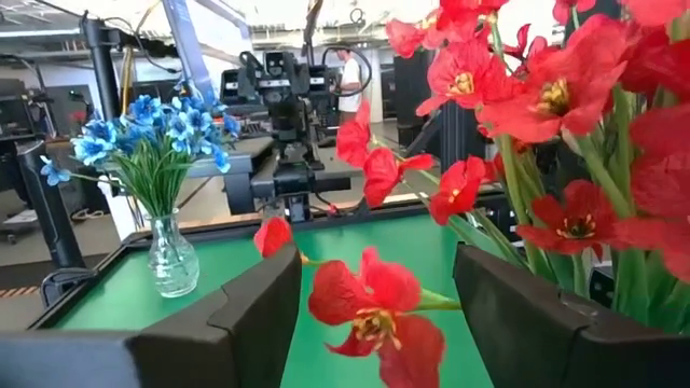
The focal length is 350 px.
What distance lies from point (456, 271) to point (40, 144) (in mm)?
2729

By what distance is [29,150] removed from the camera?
6.571ft

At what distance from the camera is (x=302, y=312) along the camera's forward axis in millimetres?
489

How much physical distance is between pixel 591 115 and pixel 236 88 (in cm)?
58.1

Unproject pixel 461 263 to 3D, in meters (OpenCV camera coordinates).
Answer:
(0.032, 0.019, 0.099)

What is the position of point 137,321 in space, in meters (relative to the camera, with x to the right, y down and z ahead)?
(-0.301, 0.178, 0.495)

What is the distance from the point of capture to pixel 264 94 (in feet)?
1.98

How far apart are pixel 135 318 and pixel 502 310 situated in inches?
22.38

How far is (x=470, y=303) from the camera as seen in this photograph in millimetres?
93

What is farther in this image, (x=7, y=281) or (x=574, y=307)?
(x=7, y=281)

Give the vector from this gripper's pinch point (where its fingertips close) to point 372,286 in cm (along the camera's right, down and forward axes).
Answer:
(-0.2, 1.0, 0.3)

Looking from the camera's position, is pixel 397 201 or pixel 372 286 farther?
pixel 397 201

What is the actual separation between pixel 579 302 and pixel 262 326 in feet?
0.21

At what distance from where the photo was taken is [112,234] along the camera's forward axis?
3.44 m

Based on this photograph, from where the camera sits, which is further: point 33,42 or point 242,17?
point 33,42

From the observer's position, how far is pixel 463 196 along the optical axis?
0.460 ft

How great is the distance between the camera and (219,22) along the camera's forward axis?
1.23 metres

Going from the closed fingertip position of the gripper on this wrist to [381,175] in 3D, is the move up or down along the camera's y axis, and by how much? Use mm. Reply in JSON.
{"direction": "up", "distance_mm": 30}

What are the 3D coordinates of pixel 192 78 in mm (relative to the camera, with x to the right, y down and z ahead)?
(-436, -334, 972)

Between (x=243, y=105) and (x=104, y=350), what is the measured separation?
61.4cm

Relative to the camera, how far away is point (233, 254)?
692 millimetres

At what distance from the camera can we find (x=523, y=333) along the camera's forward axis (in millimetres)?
71

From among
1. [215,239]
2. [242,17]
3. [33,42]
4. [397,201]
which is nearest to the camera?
[215,239]

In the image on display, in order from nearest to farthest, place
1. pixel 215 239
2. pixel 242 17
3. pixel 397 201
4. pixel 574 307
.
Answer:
1. pixel 574 307
2. pixel 215 239
3. pixel 397 201
4. pixel 242 17

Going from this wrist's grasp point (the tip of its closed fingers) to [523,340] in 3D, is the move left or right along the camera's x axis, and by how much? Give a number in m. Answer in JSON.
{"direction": "right", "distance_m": 0.026}

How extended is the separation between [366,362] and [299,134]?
18.44 inches

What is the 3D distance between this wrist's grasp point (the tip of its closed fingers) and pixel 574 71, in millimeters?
89
